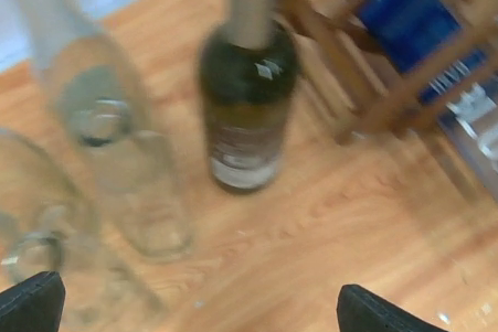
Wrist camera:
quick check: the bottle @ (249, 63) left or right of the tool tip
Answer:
right
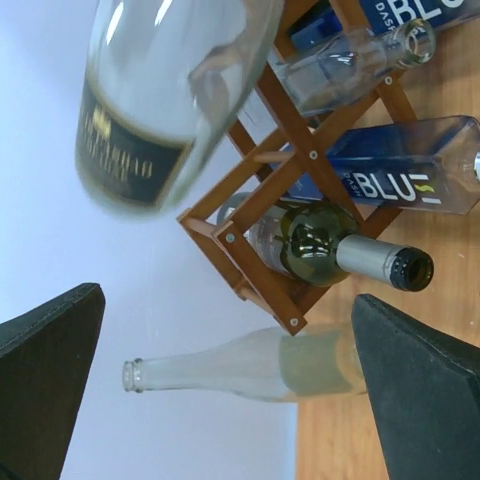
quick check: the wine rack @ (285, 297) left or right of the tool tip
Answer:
right
